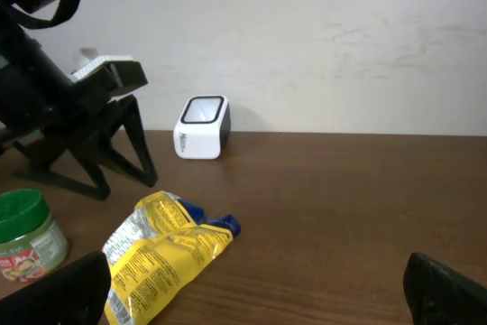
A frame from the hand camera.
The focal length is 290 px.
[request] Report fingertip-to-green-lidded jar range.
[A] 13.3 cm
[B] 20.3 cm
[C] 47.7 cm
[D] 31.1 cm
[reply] D
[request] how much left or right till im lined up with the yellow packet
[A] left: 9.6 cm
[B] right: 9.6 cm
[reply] A
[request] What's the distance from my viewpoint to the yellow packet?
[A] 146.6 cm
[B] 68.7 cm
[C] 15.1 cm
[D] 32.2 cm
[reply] D
